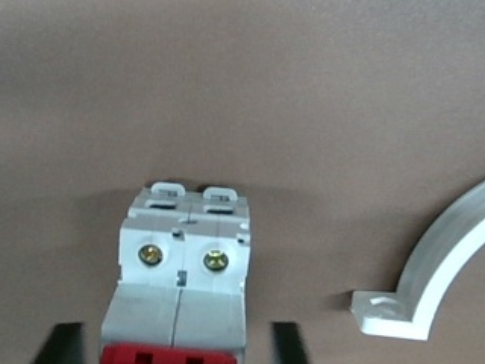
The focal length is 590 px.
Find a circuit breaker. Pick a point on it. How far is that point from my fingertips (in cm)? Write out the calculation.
Where the fingertips would meet: pixel (175, 351), depth ≈ 16.4 cm
Circuit breaker: pixel (175, 335), depth ≈ 14.4 cm
Ahead = object depth - fingertip depth = 14.4 - 16.4 = -2.0 cm
Right of the fingertips ≈ 0.1 cm
Down from the fingertips ≈ -1.1 cm
Straight-line distance = √(ahead² + right² + down²) = √((-2.0)² + 0.1² + (-1.1)²) = 2.3 cm
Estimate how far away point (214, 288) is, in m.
0.16
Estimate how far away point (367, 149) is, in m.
0.19
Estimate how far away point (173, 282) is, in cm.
16.0
